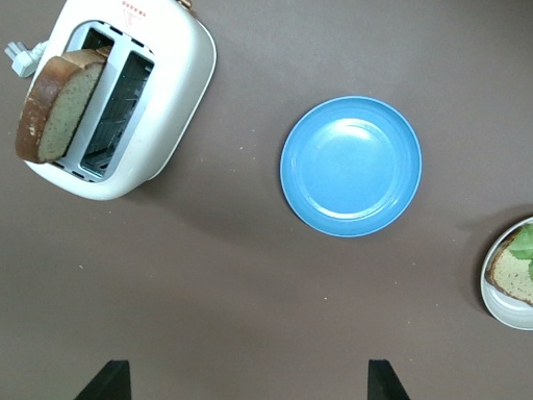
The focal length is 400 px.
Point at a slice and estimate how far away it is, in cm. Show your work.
Position in the image: (58, 97)
Opposite edges: (30, 160), (80, 50)
Span in pixels = sqrt((80 - 30)^2 + (160 - 50)^2) = 121 px
Actual span: about 10.7 cm
Distance = focal length * actual span / span in pixels = 400 * 10.7 / 121 = 35.4 cm
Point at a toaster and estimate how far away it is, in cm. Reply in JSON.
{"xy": [149, 92], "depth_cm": 39.1}
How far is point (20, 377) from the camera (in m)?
0.664
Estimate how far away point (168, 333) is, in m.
0.652
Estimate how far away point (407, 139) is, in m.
0.561
